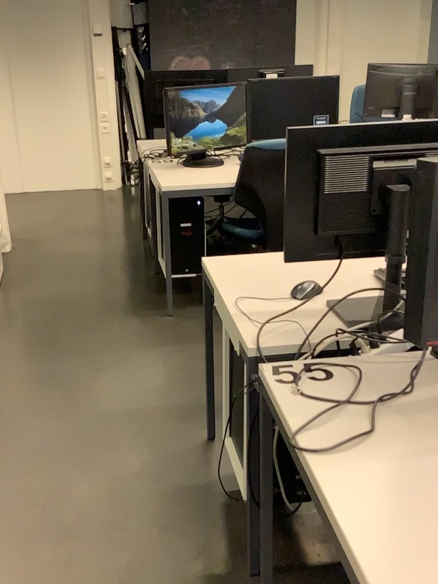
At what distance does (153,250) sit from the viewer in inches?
160

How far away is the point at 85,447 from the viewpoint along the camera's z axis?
273 centimetres

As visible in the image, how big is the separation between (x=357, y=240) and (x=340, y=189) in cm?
15

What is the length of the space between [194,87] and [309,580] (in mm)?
2917

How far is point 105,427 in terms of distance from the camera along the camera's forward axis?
9.44 feet

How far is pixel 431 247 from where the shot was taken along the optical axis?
1.40 m

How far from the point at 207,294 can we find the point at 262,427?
0.92m

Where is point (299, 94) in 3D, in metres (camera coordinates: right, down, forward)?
(0.48, -1.18, 4.36)

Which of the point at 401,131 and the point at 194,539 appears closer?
the point at 401,131

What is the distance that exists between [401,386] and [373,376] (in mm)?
71

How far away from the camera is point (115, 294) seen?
14.1 ft

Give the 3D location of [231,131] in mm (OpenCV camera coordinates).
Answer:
(73, -948, 4312)

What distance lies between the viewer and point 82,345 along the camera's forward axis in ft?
11.9

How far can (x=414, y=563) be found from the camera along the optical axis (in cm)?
107

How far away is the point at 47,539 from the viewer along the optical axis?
2.22 metres

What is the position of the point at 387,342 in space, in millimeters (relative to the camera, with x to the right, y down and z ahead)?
(416, 125, 1790)

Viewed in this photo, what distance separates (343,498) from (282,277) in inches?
45.2

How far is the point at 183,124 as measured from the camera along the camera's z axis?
4207 mm

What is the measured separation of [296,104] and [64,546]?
303cm
